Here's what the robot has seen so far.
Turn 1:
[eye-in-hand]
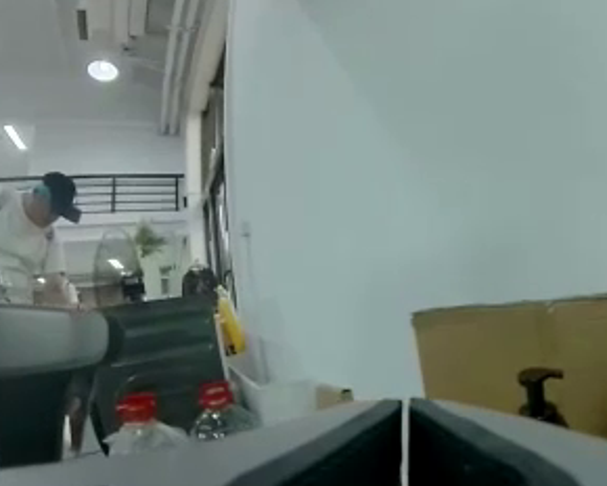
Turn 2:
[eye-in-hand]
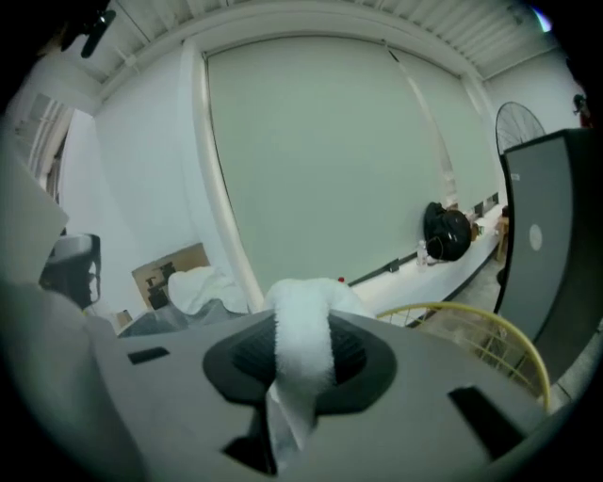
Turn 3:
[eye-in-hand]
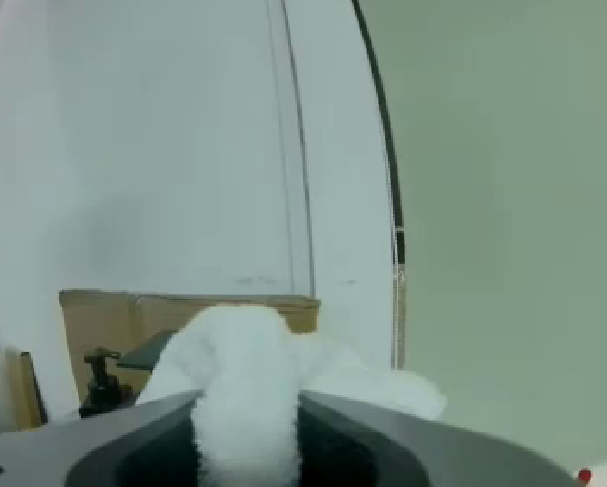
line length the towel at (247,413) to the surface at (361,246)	0.23m
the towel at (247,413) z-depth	0.09m
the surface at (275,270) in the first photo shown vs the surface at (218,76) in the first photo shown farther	the surface at (218,76) in the first photo shown
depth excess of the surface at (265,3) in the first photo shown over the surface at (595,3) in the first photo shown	1.36m
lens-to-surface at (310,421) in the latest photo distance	0.09m
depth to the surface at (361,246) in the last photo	0.30m
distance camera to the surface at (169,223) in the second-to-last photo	0.53m
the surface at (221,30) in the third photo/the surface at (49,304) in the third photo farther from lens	the surface at (49,304) in the third photo
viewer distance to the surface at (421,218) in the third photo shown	0.44m
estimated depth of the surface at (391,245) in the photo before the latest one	0.87m
